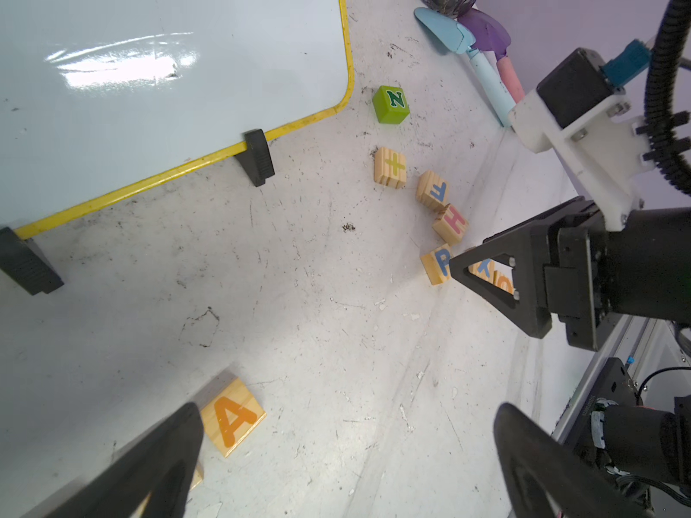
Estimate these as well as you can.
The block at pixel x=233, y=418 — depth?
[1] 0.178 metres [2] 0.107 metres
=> 1
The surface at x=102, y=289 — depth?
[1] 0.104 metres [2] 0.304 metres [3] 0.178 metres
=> 3
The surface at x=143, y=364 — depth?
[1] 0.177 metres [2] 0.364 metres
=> 1
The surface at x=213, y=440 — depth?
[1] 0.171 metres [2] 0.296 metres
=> 1
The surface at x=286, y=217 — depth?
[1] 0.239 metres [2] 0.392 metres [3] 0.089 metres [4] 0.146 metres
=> 1
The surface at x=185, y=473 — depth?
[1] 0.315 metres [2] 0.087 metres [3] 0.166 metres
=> 2
